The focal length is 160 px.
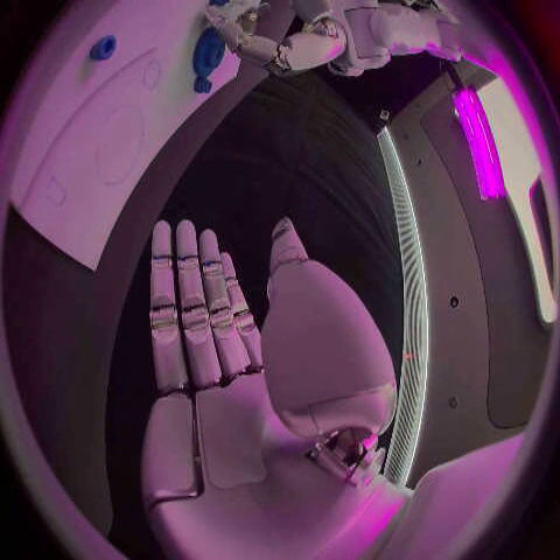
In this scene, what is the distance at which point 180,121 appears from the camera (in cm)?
15.6

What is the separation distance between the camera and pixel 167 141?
151mm

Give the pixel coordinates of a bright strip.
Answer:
(481,130)
